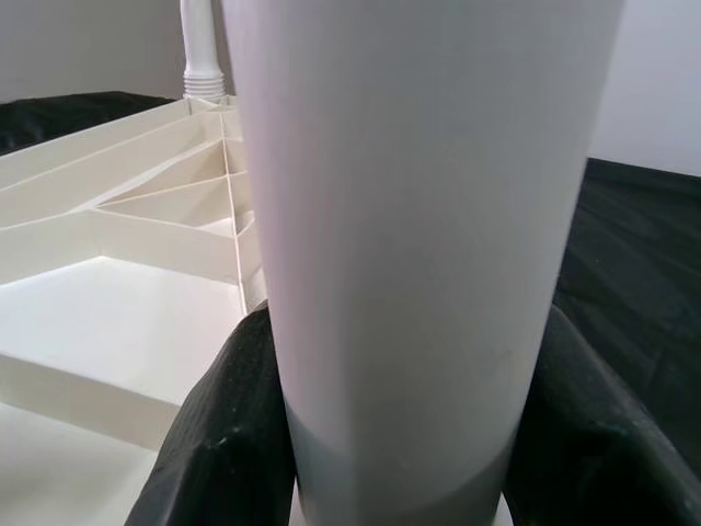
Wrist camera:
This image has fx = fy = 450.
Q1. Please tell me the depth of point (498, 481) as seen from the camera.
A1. The z-distance from the camera to point (498, 481) is 6.4 cm.

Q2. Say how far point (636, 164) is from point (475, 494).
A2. The vector from point (636, 164) to point (475, 494) has a length of 49.7 cm.

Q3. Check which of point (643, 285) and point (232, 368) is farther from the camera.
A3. Looking at point (643, 285) and point (232, 368), the one further back is point (643, 285).

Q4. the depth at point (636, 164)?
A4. Point (636, 164) lies at roughly 45.3 cm from the camera.

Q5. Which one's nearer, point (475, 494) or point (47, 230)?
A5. The nearer to the camera, of point (475, 494) and point (47, 230), is point (475, 494).

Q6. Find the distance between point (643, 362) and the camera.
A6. The distance between the lens and point (643, 362) is 23.5 cm.

